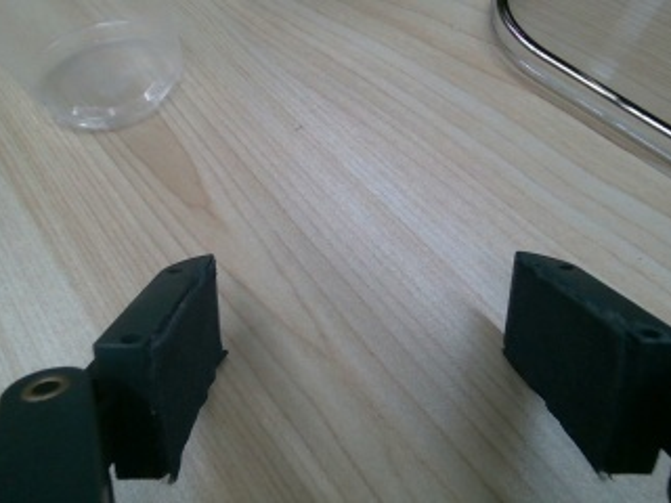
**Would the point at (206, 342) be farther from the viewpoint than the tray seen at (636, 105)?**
no

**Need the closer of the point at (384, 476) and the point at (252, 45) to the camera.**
the point at (384, 476)

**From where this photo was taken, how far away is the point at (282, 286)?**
11.3 cm

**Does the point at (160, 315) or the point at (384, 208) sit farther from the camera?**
the point at (384, 208)

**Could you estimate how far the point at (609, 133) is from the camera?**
14.0 cm

